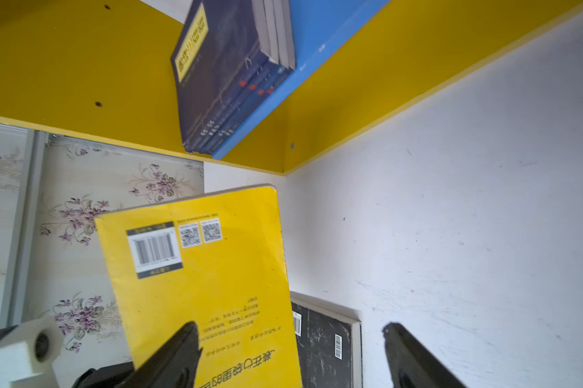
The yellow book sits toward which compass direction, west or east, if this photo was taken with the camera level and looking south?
east
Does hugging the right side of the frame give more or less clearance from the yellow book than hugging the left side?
more
